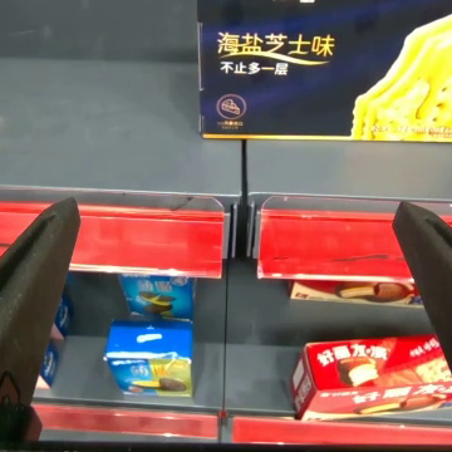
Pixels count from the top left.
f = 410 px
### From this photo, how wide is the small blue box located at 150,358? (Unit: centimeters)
The small blue box located at 150,358: about 10cm.

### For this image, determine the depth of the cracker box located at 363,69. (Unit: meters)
Its depth is about 0.22m.

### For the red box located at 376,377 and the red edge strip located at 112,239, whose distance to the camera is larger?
Probably the red box.

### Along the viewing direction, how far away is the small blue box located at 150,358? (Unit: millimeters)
That's 459mm.

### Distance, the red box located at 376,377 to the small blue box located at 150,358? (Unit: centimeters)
Estimated: 26cm.

